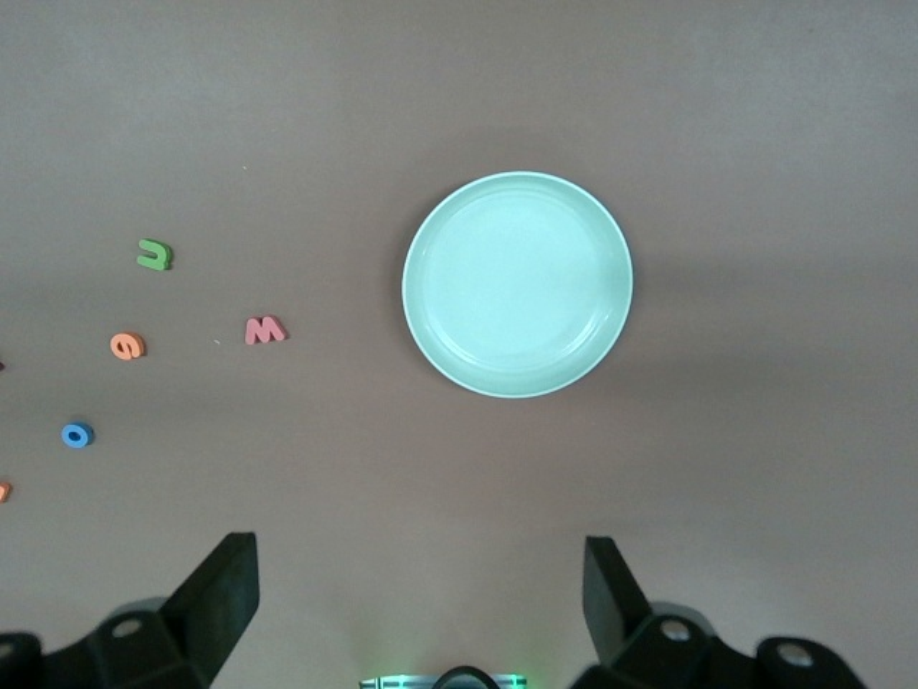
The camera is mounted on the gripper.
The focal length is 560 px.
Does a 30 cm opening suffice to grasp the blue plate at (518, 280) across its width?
Yes.

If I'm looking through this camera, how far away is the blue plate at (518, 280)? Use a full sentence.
The blue plate at (518, 280) has a depth from the camera of 49.5 cm.

